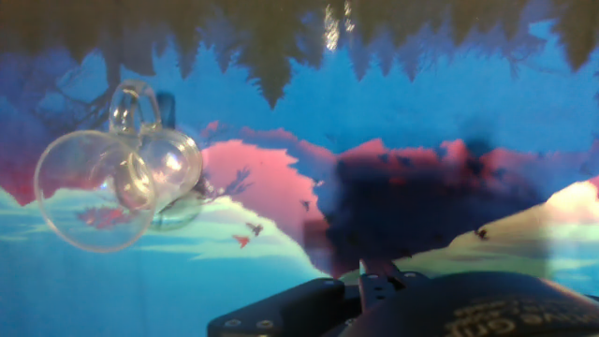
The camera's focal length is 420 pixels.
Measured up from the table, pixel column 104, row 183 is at 2 inches.
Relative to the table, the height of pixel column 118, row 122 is 4 inches.
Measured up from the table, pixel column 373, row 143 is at 0 inches.
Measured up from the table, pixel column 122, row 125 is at 4 inches.
